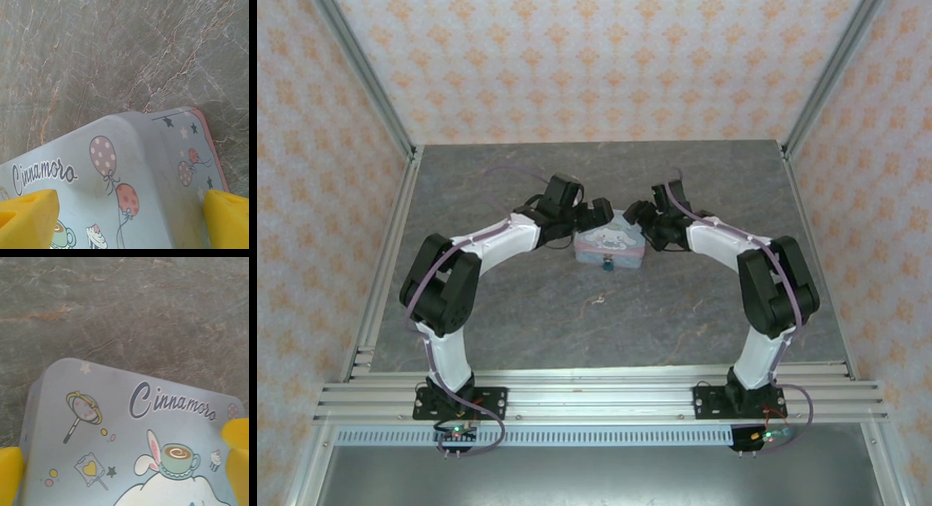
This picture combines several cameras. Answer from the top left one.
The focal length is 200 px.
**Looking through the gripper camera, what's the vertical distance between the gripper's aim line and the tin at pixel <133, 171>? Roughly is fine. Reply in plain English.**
In the wrist camera image, the vertical offset of the tin at pixel <133, 171> from the gripper's pointing line is 24 mm up.

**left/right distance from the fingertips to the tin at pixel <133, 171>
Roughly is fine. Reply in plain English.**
The lateral offset of the tin at pixel <133, 171> from the gripper fingertips is 1 mm right.

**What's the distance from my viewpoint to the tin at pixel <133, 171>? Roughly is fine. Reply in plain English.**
The camera sees the tin at pixel <133, 171> at a depth of 75 mm.

